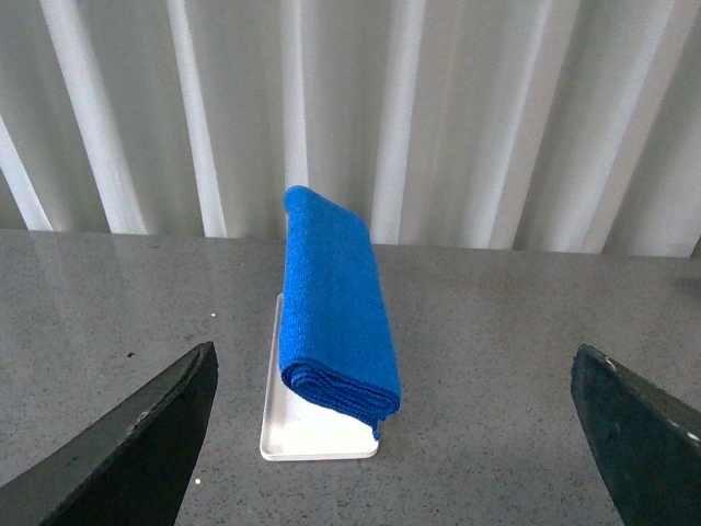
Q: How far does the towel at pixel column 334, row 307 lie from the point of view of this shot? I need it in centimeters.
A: 35.6 cm or so.
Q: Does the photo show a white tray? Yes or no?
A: yes
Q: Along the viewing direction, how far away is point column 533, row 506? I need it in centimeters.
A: That's 36.3 cm.
